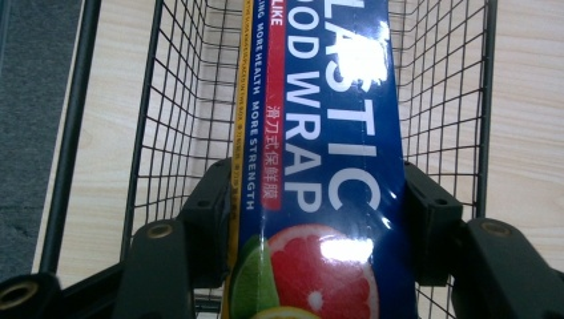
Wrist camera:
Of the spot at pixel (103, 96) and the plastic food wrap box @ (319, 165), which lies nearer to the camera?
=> Pretty sure it's the plastic food wrap box @ (319, 165).
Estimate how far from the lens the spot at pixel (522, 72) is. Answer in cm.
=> The depth is 21.3 centimeters.
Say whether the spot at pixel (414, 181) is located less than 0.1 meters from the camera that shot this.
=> yes
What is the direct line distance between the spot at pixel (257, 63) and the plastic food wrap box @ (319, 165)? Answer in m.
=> 0.038 meters
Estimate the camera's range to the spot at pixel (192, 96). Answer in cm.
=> The camera is 19.5 centimeters from the spot at pixel (192, 96).
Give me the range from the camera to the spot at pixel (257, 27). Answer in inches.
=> The camera is 3.7 inches from the spot at pixel (257, 27).
